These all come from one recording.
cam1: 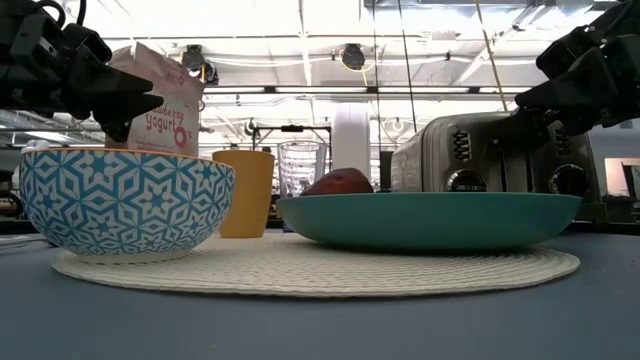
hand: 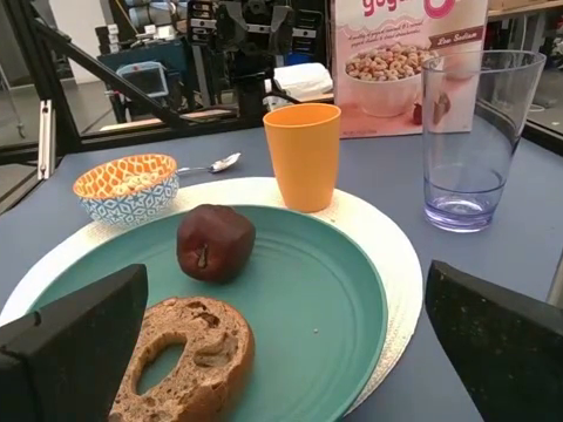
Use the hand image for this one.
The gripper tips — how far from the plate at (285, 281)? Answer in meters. 0.207m from the fingertips.
